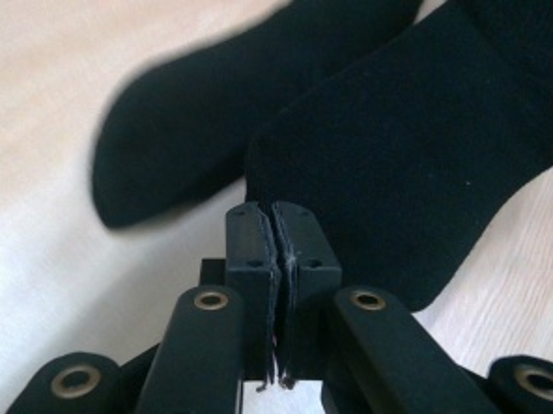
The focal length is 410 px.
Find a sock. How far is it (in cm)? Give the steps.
Location: (402, 151)
Edges: (385, 47), (517, 187)
Apparent size = √((517 - 385)² + (187 - 47)²) = 192 px
True size ≈ 8.5 cm
Distance = focal length × true size / apparent size = 410 × 8.5 / 192 = 18.2 cm
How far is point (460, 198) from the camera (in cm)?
17.1
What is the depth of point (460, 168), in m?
0.17
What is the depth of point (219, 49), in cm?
22.2
